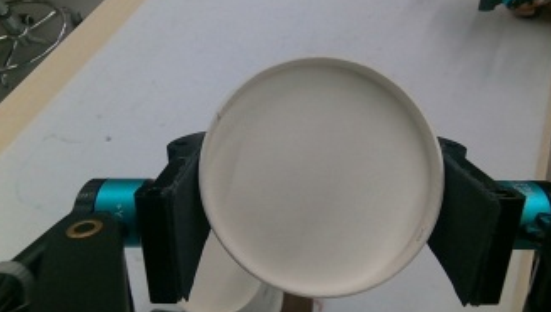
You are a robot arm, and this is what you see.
1. What's the depth of the surface at (x=219, y=93) in this frame (centimetres)?
Roughly 41.1 centimeters.
2. What depth does the camera see the surface at (x=305, y=36) at (centimetres)?
Roughly 44.7 centimeters.
3. The surface at (x=155, y=46) or the surface at (x=14, y=78): which one is farther away from the camera?
The surface at (x=14, y=78).
4. Judging from the image, how far is the surface at (x=155, y=46) from the surface at (x=541, y=9) (centimetres)?
Roughly 48.4 centimeters.
5. If you measured straight from the surface at (x=366, y=156) to the surface at (x=14, y=78) with a ruler, what would you get (centimetres)?
Roughly 137.9 centimeters.
6. How far back from the lens is the surface at (x=440, y=280) (centimetres)?
Roughly 31.2 centimeters.
7. distance the surface at (x=440, y=280) and the surface at (x=305, y=36)
(Unit: centimetres)
Roughly 30.6 centimeters.
8. What's the depth of the surface at (x=541, y=9) in this frame (centimetres)?
Roughly 45.2 centimeters.
